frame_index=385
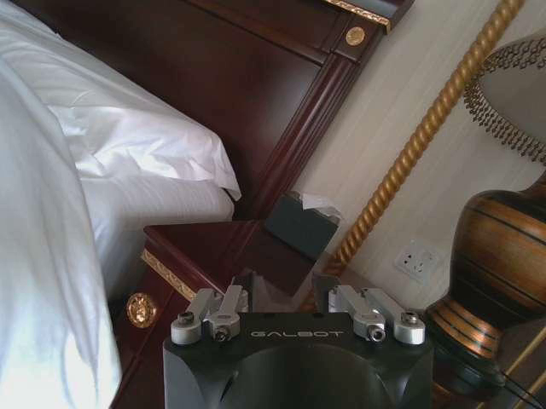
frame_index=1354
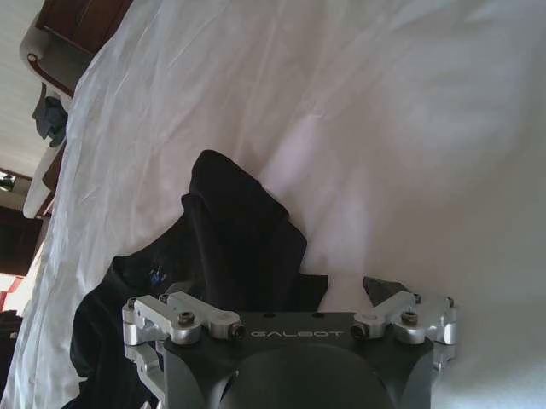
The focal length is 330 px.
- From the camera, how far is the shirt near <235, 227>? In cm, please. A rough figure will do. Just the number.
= 27
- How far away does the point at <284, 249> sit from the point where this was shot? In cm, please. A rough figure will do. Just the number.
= 25
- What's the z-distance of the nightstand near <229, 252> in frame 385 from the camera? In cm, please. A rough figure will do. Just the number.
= 48
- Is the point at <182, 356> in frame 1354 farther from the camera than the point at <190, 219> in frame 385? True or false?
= false
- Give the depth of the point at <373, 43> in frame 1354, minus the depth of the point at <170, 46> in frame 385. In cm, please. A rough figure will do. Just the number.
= -78
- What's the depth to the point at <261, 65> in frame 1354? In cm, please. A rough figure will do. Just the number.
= 37
